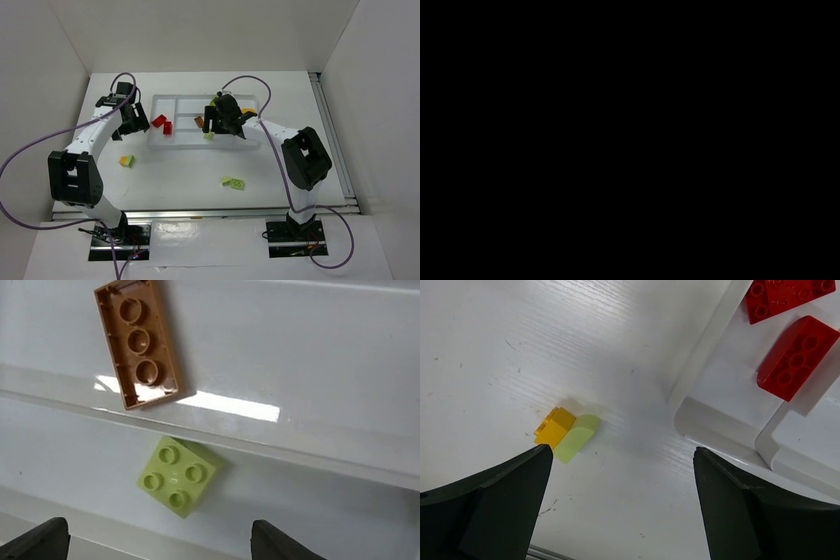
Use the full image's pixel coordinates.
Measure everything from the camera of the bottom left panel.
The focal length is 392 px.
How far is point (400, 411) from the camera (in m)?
0.172
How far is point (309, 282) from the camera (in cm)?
17.6
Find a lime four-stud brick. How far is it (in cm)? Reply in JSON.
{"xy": [180, 473], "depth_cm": 19.2}
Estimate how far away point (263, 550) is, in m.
0.129
